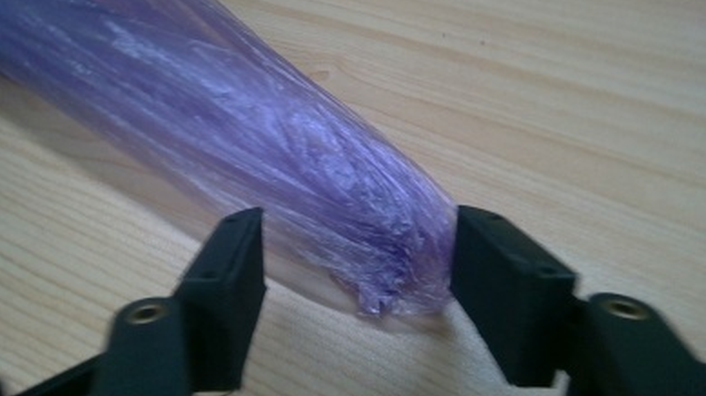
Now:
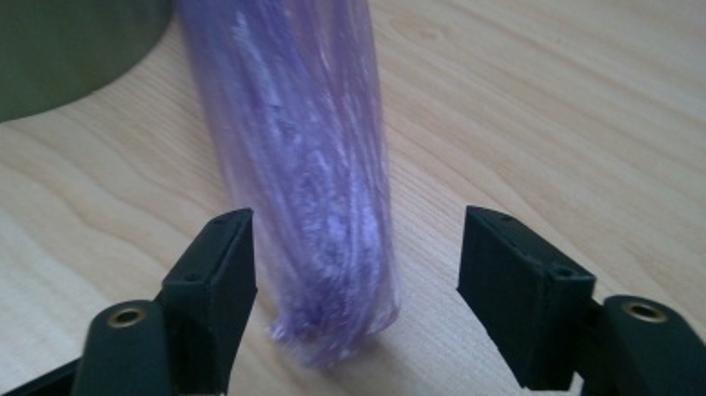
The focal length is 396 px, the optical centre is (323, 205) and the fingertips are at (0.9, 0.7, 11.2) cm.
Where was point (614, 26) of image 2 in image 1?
[544, 9]
